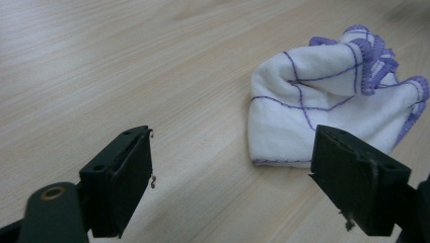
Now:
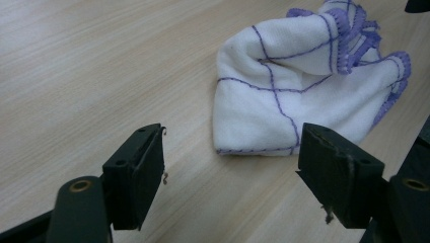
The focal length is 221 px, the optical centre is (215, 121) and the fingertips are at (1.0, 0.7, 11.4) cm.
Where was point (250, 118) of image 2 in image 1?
[285, 132]
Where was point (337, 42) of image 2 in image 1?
[361, 67]
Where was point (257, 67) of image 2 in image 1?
[288, 87]
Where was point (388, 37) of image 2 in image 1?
[405, 64]
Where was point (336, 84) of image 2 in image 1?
[359, 104]
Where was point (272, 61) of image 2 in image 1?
[301, 82]
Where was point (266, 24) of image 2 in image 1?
[297, 51]
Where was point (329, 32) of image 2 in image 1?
[354, 59]
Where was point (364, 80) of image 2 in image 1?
[386, 101]
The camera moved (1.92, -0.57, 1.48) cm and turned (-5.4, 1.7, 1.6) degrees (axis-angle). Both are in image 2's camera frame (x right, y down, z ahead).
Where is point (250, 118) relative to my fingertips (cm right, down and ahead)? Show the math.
Same point in image 1: (285, 132)
Lens distortion: small
With the camera's turn undone = (285, 132) rotated by (5.4, -1.7, -1.6) degrees = (278, 109)
Parallax in x = 278 - 250 = 28 px
Pixels from centre = 278 - 215 = 63 px
Depth = (focal length * move right - pixels from centre * move ahead) / parallax = (221 * 1.92 - 63 * 1.48) / 28 = (424.32 - 93.24) / 28 = 331.08 / 28 = 11.8 cm
Right of the camera = (x - centre x) * depth / focal length = (250 - 215) * 11.8 / 221 = 1.9 cm
Down from the camera = (y - centre y) * depth / focal length = (118 - 121) * 11.8 / 221 = -0.2 cm
Offset = (right, down, depth) - fingertips = (1.9, -0.2, 11.8) - (1.0, 0.7, 11.4) = (0.9, -0.9, 0.4) cm
Between the fingers? maybe
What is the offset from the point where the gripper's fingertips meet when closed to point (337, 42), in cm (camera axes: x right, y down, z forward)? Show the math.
Same point in image 1: (361, 67)
Lens distortion: small
With the camera's turn undone = (361, 67) rotated by (5.4, -1.7, -1.6) degrees = (354, 42)
Parallax in x = 354 - 337 = 17 px
Pixels from centre = 354 - 215 = 139 px
Depth = (focal length * move right - pixels from centre * move ahead) / parallax = (221 * 1.92 - 139 * 1.48) / 17 = (424.32 - 205.72) / 17 = 218.6 / 17 = 12.9 cm
Right of the camera = (x - centre x) * depth / focal length = (337 - 215) * 12.9 / 221 = 7.1 cm
Down from the camera = (y - centre y) * depth / focal length = (42 - 121) * 12.9 / 221 = -4.6 cm
Offset = (right, down, depth) - fingertips = (7.1, -4.6, 12.9) - (1.0, 0.7, 11.4) = (6.1, -5.3, 1.5) cm
Between the fingers? no
